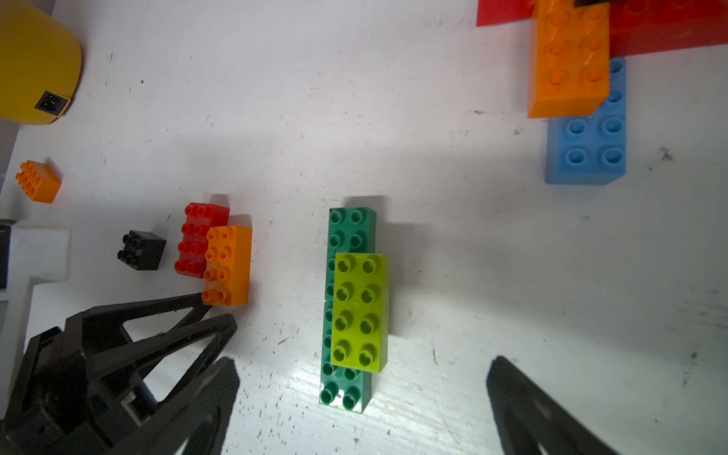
- Measured only along the gripper's pointing direction, how far away from the fingertips is the lime brick at (360, 311)? [cm]
- Approximately 5.4 centimeters
- How far must the arm move sideways so the gripper is aligned with the lime brick at (360, 311)? [cm]
- 0.2 centimeters to the left
